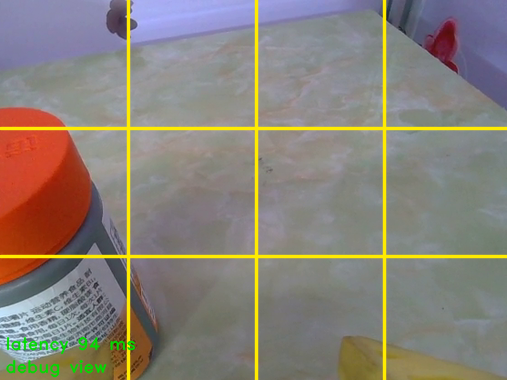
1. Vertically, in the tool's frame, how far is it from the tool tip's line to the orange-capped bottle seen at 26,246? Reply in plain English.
3.3 cm up.
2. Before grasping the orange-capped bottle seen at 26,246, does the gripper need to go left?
Yes
